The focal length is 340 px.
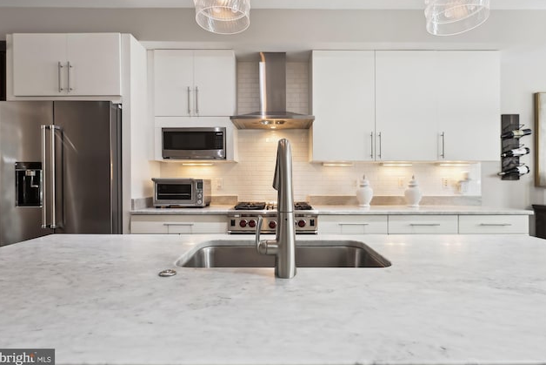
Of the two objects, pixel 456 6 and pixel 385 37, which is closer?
pixel 456 6

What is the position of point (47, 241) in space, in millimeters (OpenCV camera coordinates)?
(-1002, 263, 1489)

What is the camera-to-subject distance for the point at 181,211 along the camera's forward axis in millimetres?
2961

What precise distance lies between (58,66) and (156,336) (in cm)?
315

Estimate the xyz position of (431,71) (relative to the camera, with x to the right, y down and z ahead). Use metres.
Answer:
(1.52, -1.06, 3.22)

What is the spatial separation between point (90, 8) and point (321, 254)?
124 inches

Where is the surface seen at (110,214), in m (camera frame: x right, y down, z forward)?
(-1.32, 0.26, 2.72)

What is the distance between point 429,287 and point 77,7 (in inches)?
144

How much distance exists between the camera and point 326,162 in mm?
3500

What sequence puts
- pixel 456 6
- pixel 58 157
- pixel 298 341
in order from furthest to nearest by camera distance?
pixel 58 157 → pixel 456 6 → pixel 298 341

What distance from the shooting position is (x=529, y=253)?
122cm

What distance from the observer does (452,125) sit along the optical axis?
321 cm

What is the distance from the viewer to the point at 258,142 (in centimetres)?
363

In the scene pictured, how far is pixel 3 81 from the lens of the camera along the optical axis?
3.12 metres

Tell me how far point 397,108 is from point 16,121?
3.33 metres

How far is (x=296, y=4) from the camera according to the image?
121 inches

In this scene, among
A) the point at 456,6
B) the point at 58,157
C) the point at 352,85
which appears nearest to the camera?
the point at 456,6

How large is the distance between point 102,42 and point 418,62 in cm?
290

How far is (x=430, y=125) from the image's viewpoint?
127 inches

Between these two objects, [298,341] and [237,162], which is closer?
[298,341]

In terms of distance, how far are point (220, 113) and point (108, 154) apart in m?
1.07

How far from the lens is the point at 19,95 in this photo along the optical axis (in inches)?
115

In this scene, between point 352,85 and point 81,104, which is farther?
point 352,85
